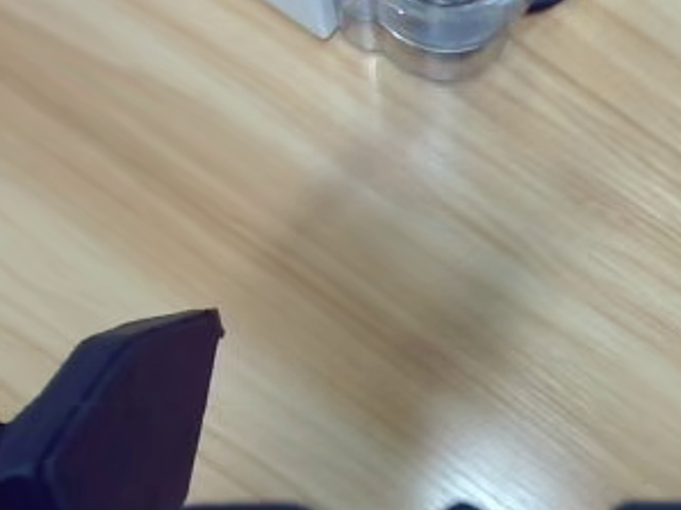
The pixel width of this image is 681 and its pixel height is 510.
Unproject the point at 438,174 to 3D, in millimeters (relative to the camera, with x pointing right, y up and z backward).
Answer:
(44, 36, -310)

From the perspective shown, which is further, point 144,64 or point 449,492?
point 144,64

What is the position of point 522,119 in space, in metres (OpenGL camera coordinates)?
(0.083, 0.062, -0.311)

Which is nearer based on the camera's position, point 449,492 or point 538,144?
point 449,492

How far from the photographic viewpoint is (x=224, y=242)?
313 mm

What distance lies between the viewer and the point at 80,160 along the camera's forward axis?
326mm

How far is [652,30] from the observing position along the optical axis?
1.030ft

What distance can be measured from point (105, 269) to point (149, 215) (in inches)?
1.18

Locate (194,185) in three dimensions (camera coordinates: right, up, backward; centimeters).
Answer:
(-6.2, 2.9, -31.9)

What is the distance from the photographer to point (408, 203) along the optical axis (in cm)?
30.8

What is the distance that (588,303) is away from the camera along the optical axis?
29.1 centimetres

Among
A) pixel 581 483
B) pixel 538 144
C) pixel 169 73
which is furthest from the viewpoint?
pixel 169 73

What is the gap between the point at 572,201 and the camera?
301mm

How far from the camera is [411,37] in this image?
11.38 inches

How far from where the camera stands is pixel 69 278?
31.6cm

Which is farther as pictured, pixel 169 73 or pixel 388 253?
pixel 169 73

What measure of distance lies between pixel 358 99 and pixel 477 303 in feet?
0.351

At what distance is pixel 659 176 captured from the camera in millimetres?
300

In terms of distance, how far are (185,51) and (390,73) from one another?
0.091 m

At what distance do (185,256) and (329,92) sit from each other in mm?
97

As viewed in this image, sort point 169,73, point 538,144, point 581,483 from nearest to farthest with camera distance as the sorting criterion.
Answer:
point 581,483 → point 538,144 → point 169,73

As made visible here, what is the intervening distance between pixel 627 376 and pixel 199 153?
215 mm
